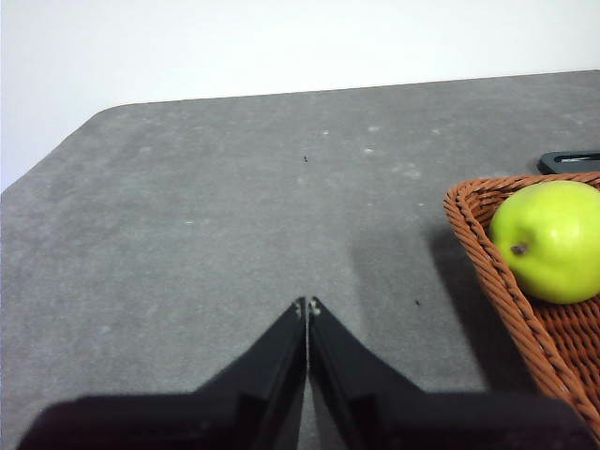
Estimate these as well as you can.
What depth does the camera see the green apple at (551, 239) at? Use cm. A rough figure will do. 23
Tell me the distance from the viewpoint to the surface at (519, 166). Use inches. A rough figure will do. 18
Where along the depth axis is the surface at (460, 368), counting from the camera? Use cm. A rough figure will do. 25
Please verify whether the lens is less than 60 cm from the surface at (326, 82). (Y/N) N.
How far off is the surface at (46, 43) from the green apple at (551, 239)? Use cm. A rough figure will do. 77
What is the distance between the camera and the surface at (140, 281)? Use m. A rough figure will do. 0.33
